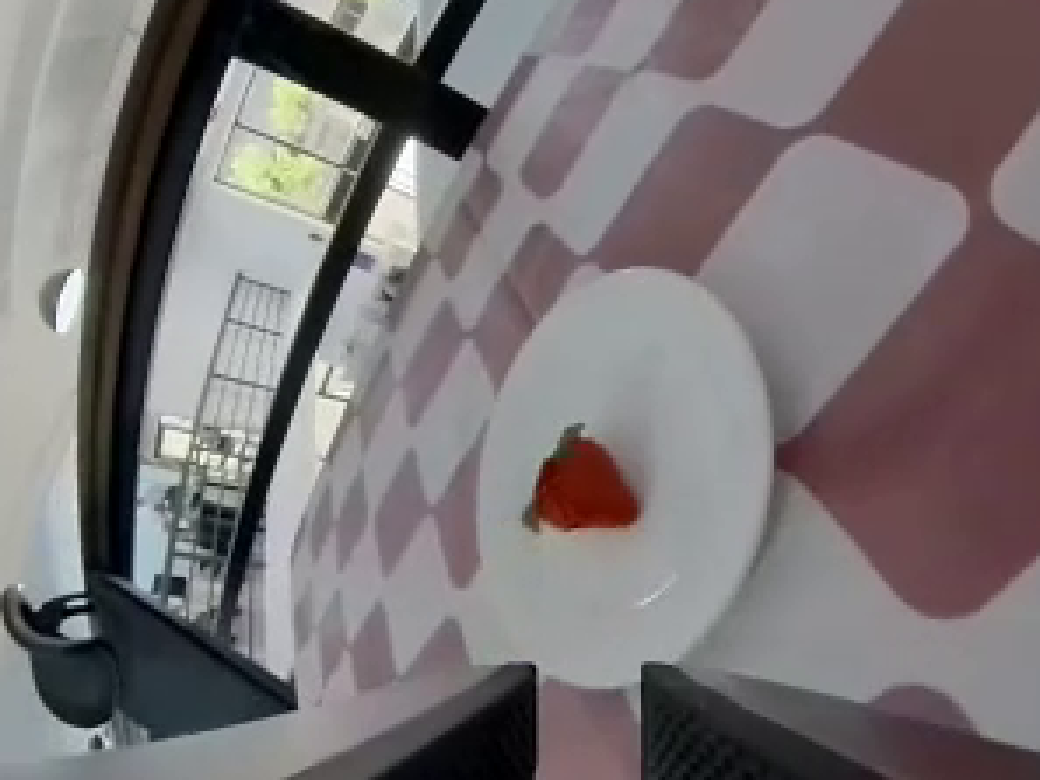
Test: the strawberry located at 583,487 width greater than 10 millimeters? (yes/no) Yes.
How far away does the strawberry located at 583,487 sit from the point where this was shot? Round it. 18 centimeters.
